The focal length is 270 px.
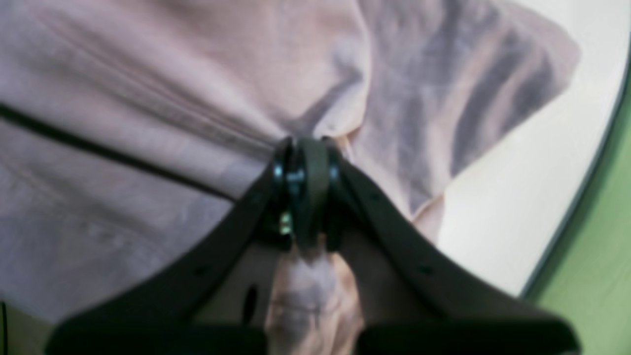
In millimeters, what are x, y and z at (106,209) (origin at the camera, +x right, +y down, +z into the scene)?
(-80, 12, 103)

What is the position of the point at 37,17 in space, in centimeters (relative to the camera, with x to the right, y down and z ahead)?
(-8.7, -5.0, 8.2)

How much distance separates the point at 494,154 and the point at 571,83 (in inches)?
2.64

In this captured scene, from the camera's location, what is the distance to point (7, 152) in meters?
0.090

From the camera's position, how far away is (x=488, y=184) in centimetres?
15.4

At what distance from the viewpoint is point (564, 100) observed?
15.9 cm

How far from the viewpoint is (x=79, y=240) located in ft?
0.339

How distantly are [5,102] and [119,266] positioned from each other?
0.068 meters

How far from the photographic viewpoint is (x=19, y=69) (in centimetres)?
8.5

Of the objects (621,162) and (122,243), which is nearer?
(122,243)

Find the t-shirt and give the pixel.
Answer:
(147,98)

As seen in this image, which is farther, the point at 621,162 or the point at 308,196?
the point at 621,162

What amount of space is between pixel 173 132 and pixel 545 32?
0.189 metres

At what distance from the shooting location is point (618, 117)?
0.591 ft

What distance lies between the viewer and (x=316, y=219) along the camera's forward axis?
3.78 inches

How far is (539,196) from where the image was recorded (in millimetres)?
171

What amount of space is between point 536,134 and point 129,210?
213 mm

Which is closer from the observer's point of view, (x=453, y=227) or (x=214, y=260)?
(x=214, y=260)
